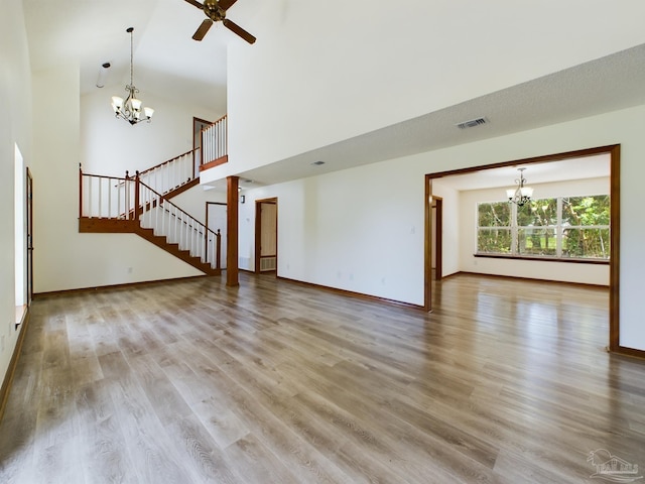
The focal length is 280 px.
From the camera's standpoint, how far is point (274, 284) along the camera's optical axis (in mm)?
6418

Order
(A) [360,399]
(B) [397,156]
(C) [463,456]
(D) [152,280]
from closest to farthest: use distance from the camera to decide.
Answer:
(C) [463,456] < (A) [360,399] < (B) [397,156] < (D) [152,280]

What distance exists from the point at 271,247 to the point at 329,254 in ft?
9.98

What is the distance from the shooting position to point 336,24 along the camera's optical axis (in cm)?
370

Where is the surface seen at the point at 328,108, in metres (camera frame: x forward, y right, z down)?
(3.83, 0.08, -1.83)

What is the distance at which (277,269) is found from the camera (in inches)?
284

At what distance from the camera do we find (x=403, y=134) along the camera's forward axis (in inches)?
138

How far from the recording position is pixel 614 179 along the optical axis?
2.88 meters

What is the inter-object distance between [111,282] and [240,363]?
4.97 metres

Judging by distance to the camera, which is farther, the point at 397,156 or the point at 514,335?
the point at 397,156

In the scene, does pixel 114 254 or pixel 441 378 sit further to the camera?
pixel 114 254

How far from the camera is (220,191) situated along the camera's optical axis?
8125 mm

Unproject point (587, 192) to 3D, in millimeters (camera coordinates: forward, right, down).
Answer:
(6305, 5982, -1128)

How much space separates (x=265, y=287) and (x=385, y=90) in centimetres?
444

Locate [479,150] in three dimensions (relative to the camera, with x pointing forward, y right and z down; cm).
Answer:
(379, 213, -124)

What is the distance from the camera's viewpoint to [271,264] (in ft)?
27.5

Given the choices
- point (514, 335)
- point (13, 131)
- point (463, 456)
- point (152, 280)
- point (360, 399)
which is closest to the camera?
point (463, 456)

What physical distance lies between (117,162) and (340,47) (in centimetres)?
669

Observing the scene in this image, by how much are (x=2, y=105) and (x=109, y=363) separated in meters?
2.30

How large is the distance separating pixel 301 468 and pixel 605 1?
364 cm

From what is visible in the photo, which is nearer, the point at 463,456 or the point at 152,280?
the point at 463,456

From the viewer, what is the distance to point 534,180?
650 cm

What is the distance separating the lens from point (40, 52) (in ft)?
14.6
